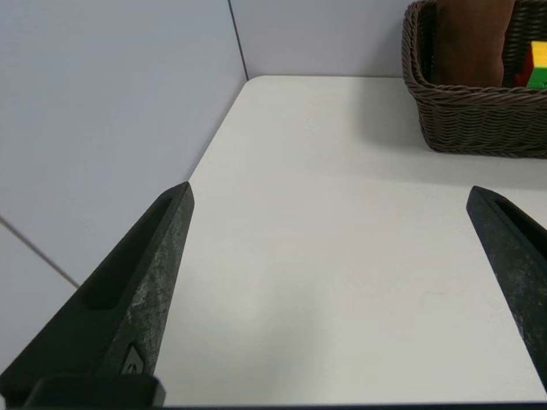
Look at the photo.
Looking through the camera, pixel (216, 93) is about 503 millimetres away.
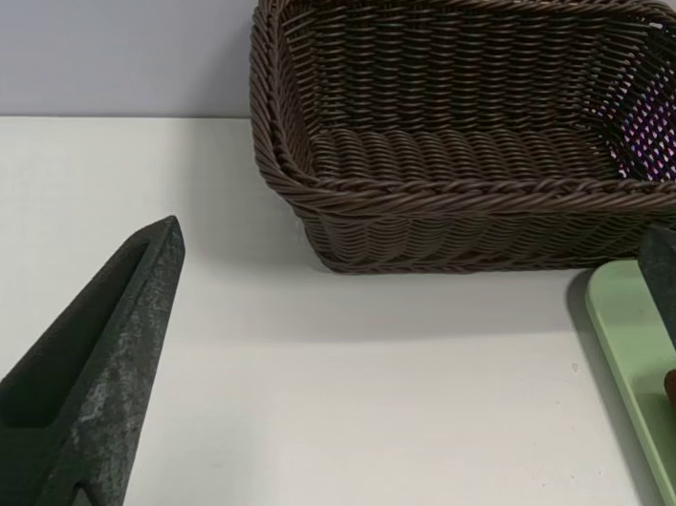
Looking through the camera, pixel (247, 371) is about 333 millimetres away.
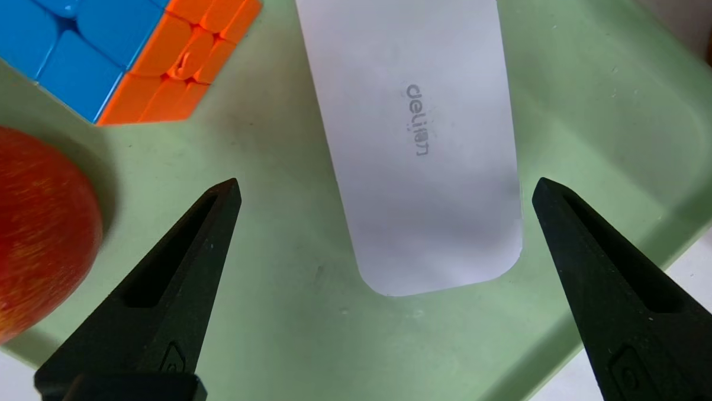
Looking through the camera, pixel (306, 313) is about 173 millimetres away.
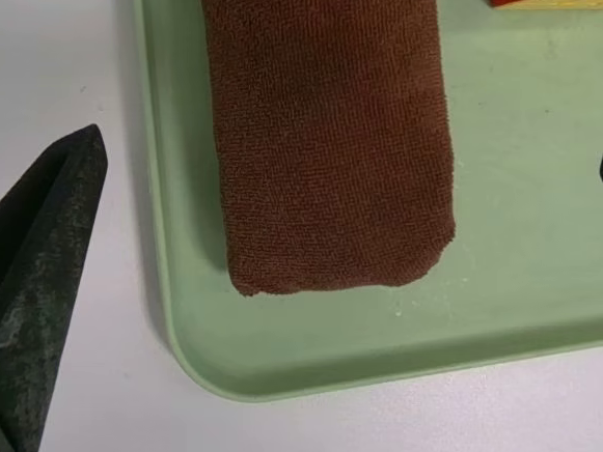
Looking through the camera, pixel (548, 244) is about 275 millimetres away.
